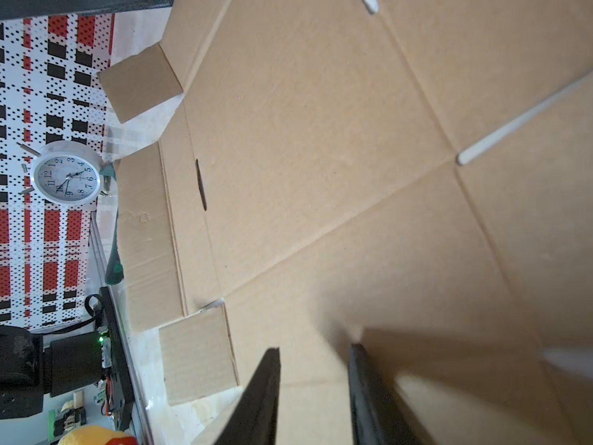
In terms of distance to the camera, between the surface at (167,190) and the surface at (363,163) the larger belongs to the surface at (167,190).
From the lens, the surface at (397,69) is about 0.084 meters away.
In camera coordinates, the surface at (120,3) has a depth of 0.150 meters.
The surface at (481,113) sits 0.068 meters from the camera.
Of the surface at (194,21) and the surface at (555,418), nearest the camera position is the surface at (555,418).
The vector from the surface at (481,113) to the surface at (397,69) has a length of 0.030 meters.
